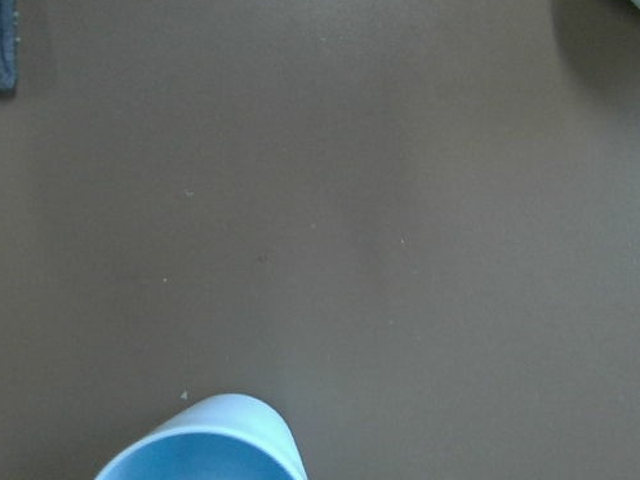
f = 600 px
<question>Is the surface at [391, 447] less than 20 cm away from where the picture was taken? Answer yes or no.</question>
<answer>No</answer>
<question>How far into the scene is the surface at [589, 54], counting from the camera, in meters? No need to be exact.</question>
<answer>0.27 m</answer>
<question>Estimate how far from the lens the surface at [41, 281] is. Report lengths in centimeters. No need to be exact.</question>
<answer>27 cm</answer>
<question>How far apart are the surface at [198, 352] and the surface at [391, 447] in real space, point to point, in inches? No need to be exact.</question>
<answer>4 in</answer>
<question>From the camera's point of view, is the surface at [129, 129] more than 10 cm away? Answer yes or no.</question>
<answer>Yes</answer>
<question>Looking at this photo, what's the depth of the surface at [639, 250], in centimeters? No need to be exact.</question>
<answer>27 cm</answer>
